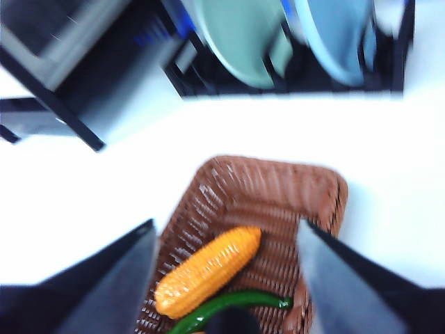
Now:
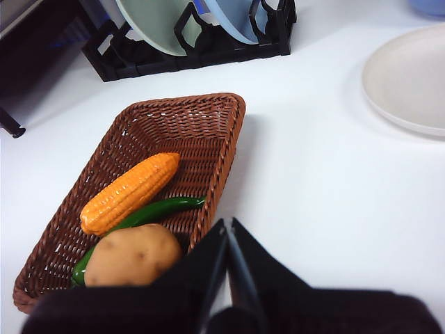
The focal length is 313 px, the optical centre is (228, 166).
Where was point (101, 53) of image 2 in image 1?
[181, 71]
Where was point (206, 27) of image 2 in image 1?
[298, 49]
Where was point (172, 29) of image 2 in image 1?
[258, 50]
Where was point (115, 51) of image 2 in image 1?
[196, 71]
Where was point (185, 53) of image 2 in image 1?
[271, 82]
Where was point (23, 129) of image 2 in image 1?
[103, 143]
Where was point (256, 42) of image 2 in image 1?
[361, 76]
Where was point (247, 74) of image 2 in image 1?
[345, 116]
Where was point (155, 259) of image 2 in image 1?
out of view
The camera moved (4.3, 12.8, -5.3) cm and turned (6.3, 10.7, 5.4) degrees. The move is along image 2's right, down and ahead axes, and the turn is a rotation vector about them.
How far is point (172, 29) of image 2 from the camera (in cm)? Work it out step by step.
Same point in image 1: (258, 50)
Lens distortion: small
Corrected for the turn = (258, 50) rotated by (-6.3, -10.7, -5.4) degrees = (190, 88)
Disparity in y = 88 − 29 = 59 px
Pixels from centre = 88 − 166 = -78 px
Depth = (focal length × move down − pixels from centre × move ahead) / disparity = (313 × 12.8 − (-78) × (-5.3)) / 59 = (4006.4 − 413.4) / 59 = 3593 / 59 = 60.9 cm
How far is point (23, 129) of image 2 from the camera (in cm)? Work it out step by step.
Same point in image 1: (103, 143)
Lens distortion: small
Corrected for the turn = (103, 143) rotated by (-6.3, -10.7, -5.4) degrees = (29, 193)
Disparity in y = 193 − 129 = 64 px
Pixels from centre = 193 − 166 = 27 px
Depth = (focal length × move down − pixels from centre × move ahead) / disparity = (313 × 12.8 − 27 × (-5.3)) / 64 = (4006.4 − (-143.1)) / 64 = 4149.5 / 64 = 64.8 cm
